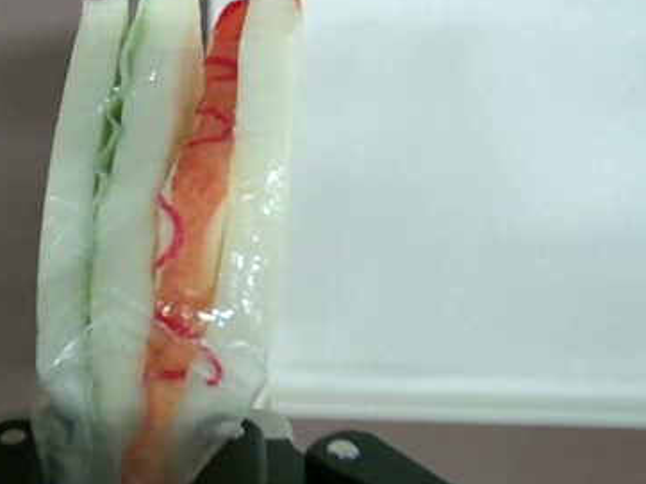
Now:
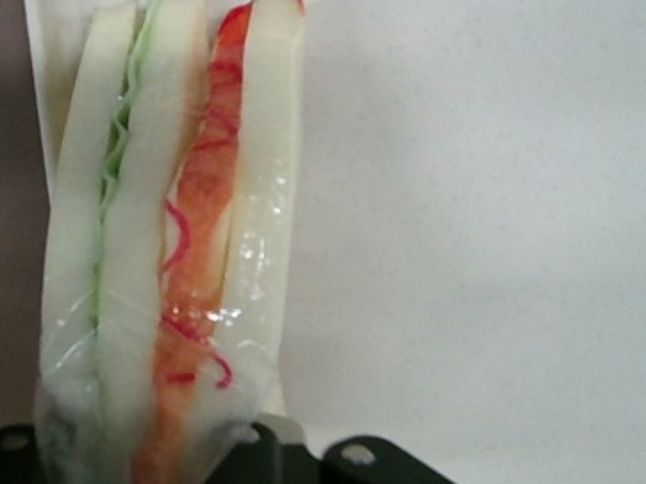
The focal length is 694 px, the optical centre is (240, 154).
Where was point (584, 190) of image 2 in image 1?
[586, 59]
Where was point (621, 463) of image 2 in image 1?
[589, 266]
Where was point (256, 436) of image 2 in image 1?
on the gripper
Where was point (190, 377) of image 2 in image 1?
moved
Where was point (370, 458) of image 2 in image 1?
on the gripper
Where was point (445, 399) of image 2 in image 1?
[469, 209]
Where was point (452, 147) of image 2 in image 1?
[497, 20]
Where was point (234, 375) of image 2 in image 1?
moved
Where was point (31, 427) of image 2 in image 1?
on the gripper
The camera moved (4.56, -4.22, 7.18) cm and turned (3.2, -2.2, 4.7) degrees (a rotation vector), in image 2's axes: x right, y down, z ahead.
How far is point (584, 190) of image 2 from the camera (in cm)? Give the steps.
In image 1: (586, 59)
Lens distortion: small
Without the rotation = (586, 59) rotated by (-3.2, 2.2, -4.7) degrees = (610, 67)
Parallax in y = 67 − 190 = -123 px
Pixels from centre = 67 − 154 = -87 px
Depth = (focal length × move down − pixels from centre × move ahead) / parallax = (694 × (-4.22) − (-87) × 7.18) / (-123) = (-2928.68 − (-624.66)) / (-123) = -2304.02 / (-123) = 18.7 cm
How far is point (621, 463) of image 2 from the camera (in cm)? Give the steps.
In image 1: (589, 266)
Lens distortion: small
Without the rotation = (589, 266) rotated by (-3.2, 2.2, -4.7) degrees = (637, 278)
Parallax in y = 278 − 463 = -185 px
Pixels from centre = 278 − 154 = 124 px
Depth = (focal length × move down − pixels from centre × move ahead) / parallax = (694 × (-4.22) − 124 × 7.18) / (-185) = (-2928.68 − 890.32) / (-185) = -3819 / (-185) = 20.6 cm
